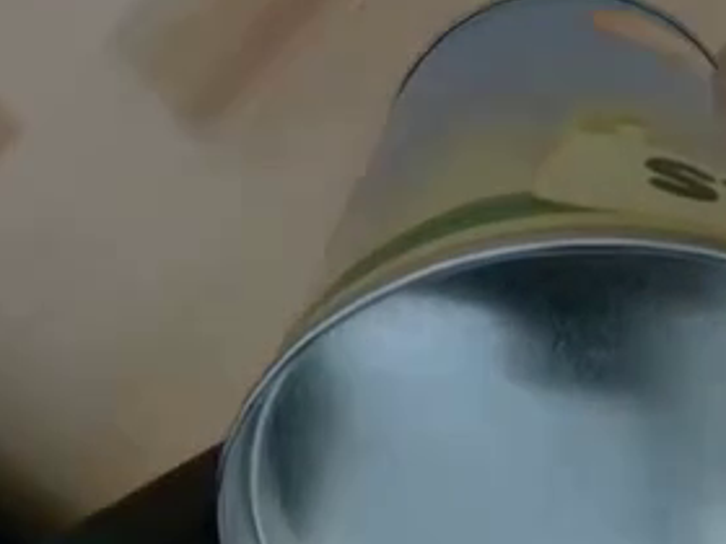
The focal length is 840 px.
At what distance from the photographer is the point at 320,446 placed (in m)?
0.077

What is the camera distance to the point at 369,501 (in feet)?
0.257

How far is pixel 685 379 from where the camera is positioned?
6.7 centimetres

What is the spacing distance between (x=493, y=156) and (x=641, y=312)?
22 millimetres

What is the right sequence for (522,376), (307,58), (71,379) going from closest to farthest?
(522,376), (307,58), (71,379)

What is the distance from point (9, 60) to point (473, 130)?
0.151 meters

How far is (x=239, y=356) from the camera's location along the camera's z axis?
0.724ft

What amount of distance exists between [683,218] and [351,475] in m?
0.038

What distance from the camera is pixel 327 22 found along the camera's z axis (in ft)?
0.630

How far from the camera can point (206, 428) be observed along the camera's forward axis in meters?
0.229

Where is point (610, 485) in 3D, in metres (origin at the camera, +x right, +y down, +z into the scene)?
(0.022, 0.019, 0.073)

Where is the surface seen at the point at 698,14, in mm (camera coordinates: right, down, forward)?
(73, -57, 177)

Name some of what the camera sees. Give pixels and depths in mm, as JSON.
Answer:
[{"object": "small silver-grey metal can", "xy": [608, 400], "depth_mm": 69}]

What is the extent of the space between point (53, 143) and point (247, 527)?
0.153 metres

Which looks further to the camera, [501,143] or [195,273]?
[195,273]

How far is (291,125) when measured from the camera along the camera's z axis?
0.201m

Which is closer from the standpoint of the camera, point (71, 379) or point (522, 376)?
point (522, 376)

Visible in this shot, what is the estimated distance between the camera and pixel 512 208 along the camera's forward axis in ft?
0.217
